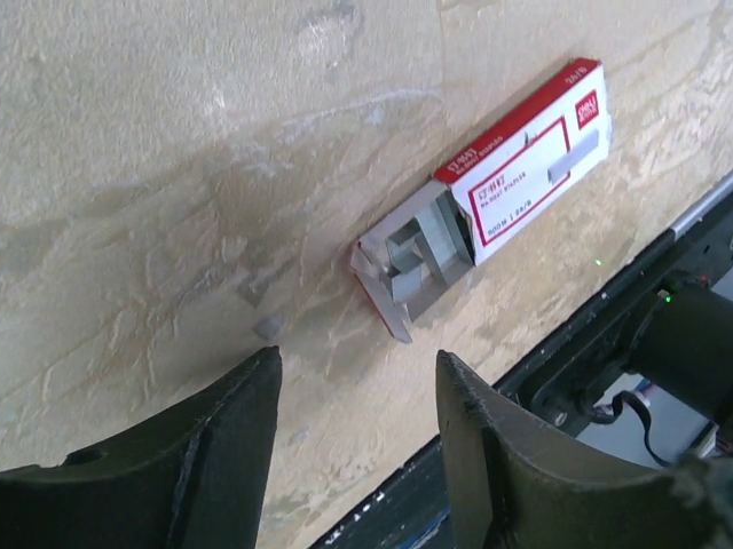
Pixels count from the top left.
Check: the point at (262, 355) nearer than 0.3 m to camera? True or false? true
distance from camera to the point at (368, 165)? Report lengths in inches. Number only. 5.5
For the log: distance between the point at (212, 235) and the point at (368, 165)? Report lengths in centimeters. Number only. 4.7
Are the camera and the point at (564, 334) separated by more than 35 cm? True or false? false
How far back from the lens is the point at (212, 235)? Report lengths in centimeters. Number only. 12.3
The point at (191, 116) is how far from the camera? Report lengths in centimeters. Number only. 10.7
